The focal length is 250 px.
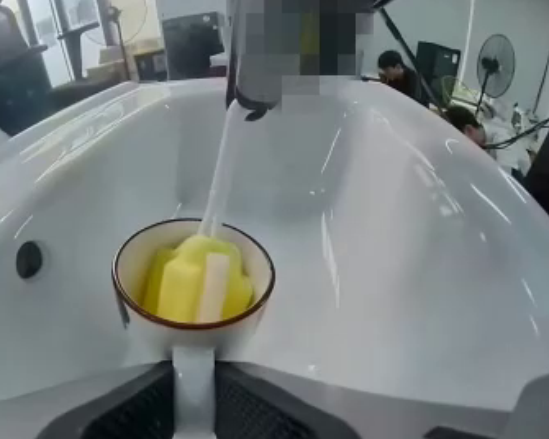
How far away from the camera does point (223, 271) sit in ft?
0.36

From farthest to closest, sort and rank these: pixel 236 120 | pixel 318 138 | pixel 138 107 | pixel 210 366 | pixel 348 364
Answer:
pixel 318 138 → pixel 138 107 → pixel 348 364 → pixel 236 120 → pixel 210 366

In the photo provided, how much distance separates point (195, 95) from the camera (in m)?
0.28

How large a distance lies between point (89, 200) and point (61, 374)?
0.379ft

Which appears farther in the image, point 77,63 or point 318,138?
point 77,63

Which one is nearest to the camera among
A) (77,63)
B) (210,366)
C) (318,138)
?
(210,366)

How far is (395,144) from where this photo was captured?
0.22 metres

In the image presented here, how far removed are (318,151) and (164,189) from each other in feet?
0.61

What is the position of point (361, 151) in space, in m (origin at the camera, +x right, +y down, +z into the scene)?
(0.093, -0.071, 0.269)

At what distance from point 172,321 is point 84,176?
0.12 metres

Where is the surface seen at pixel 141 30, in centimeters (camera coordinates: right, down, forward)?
(-159.6, -268.4, 262.8)

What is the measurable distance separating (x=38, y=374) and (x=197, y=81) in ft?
1.30

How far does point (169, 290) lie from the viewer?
0.10 metres

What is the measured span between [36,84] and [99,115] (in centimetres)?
112.5

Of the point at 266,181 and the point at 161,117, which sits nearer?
the point at 161,117

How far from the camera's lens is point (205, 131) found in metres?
0.29

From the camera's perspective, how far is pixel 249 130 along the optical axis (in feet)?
0.96

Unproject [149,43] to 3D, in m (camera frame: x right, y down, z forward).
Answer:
(-1.526, -2.513, 2.752)

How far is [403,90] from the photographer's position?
7.417ft

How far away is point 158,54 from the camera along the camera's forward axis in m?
2.57

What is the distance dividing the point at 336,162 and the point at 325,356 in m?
0.21

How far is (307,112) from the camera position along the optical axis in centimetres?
29.5

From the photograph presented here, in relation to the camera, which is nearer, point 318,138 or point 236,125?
point 236,125
